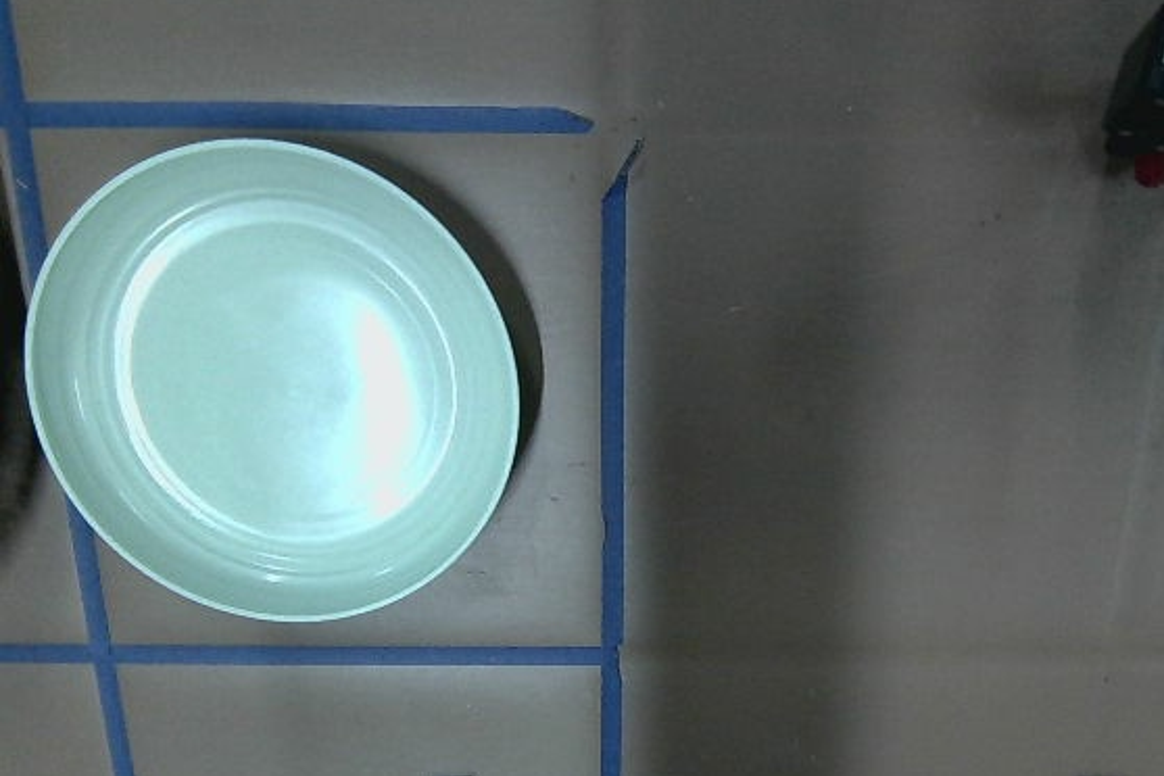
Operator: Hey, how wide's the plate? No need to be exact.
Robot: Approximately 20 cm.
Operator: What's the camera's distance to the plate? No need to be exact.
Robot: 42 cm, roughly.
